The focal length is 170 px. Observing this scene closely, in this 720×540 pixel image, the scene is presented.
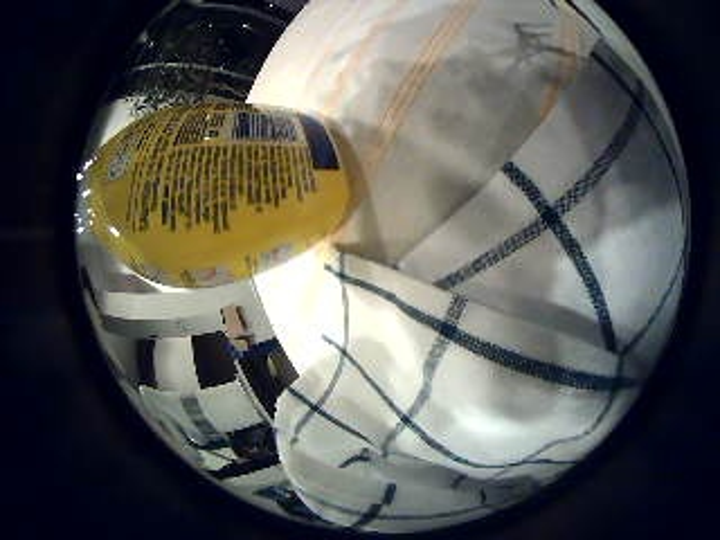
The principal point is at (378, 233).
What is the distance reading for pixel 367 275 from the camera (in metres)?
0.071

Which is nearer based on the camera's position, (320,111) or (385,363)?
(385,363)

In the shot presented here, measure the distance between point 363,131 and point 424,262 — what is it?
0.244 feet

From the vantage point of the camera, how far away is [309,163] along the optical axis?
6.6 cm

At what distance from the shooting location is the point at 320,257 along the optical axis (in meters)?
0.106

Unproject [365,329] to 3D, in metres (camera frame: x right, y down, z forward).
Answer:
(-0.009, 0.051, 0.074)

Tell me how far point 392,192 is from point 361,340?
0.248 feet

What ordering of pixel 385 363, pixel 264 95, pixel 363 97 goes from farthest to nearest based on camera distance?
1. pixel 264 95
2. pixel 363 97
3. pixel 385 363

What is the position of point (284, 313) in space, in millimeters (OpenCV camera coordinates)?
(-104, 94, 149)

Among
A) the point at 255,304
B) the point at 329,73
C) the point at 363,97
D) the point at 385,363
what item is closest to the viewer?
the point at 385,363

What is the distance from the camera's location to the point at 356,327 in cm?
7.8

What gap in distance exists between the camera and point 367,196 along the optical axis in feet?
0.274

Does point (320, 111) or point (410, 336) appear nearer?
point (410, 336)

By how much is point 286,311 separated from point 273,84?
45.3 cm

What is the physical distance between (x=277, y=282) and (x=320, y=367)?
94mm

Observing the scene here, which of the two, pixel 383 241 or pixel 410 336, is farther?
pixel 383 241

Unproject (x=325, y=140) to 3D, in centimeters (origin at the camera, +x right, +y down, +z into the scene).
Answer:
(-2.9, -4.1, 7.7)

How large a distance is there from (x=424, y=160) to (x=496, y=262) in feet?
0.152

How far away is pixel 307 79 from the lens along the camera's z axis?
0.142 metres

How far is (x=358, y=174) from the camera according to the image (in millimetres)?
87

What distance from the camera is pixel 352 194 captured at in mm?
89

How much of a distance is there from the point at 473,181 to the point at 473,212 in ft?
0.044

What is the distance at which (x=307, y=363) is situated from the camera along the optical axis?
5.03 inches
